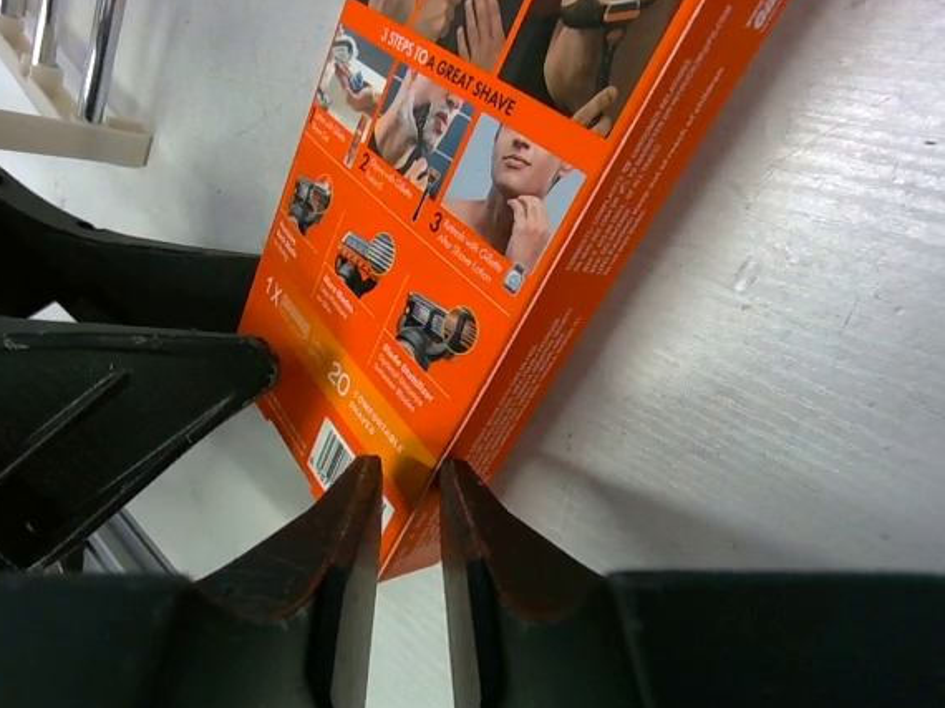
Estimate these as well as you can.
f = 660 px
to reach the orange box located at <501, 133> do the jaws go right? yes
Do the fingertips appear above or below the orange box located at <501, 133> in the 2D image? below
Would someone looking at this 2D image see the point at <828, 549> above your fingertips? no
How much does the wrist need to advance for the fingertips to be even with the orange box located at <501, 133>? 37mm
